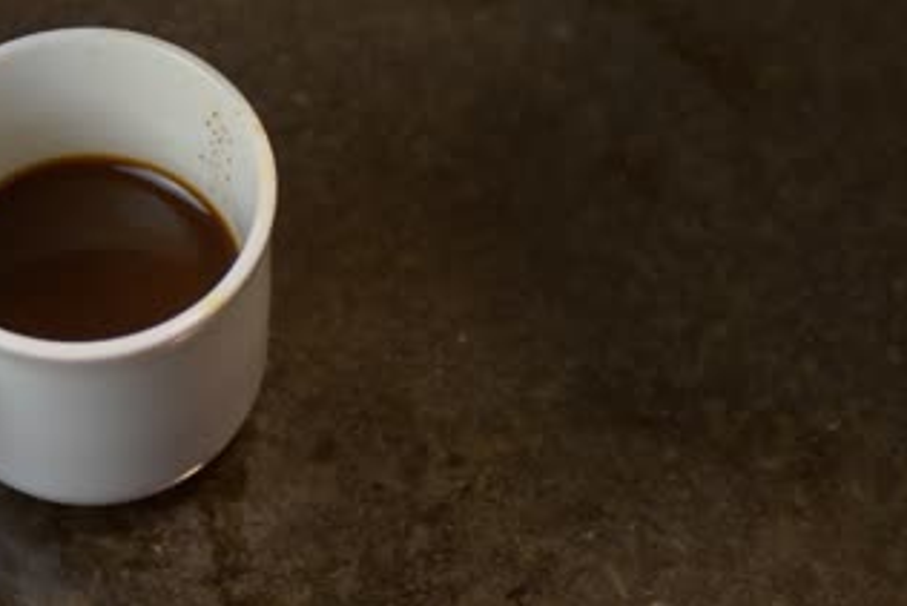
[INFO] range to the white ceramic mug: 484 mm.
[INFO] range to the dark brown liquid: 529 mm.
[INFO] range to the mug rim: 477 mm.
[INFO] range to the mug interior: 538 mm.
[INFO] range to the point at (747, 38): 622 mm.
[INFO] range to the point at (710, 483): 550 mm.
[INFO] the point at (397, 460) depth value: 548 mm.
